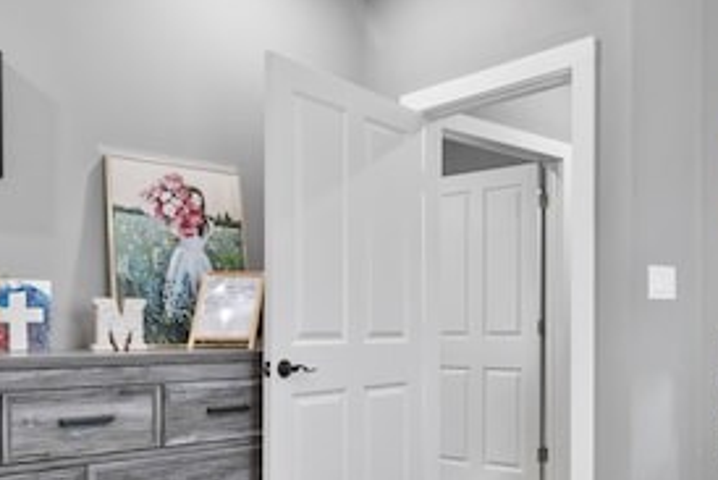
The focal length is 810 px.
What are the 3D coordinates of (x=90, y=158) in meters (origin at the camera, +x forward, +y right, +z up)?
(3.31, -0.98, 0.28)

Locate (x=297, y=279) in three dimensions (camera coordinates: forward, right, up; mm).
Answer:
(3053, -211, -154)

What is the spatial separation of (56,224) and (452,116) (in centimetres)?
174

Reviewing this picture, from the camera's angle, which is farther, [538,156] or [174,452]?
[538,156]

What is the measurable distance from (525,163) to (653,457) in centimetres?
253

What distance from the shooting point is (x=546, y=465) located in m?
4.48

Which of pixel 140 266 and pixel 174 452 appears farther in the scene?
pixel 140 266

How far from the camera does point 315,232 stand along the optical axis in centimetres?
315

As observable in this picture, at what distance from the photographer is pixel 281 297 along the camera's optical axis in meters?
2.99

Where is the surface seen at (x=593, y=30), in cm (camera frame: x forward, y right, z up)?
(301, 88, 77)

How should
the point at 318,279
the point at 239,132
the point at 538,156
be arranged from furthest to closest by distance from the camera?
the point at 538,156, the point at 239,132, the point at 318,279

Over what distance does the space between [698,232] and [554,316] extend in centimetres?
167

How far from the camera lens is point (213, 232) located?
11.6ft

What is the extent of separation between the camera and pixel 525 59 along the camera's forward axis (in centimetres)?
323

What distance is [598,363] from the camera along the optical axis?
9.28 feet

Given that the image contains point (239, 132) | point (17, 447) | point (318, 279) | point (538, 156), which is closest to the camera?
point (17, 447)

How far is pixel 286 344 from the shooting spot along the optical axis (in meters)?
2.99

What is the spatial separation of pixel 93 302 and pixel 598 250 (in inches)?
74.4

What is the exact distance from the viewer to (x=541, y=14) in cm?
322

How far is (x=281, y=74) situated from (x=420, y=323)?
1.21m

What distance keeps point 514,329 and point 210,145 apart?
2147mm

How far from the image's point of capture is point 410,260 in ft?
11.7

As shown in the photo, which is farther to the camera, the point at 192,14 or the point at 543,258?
the point at 543,258
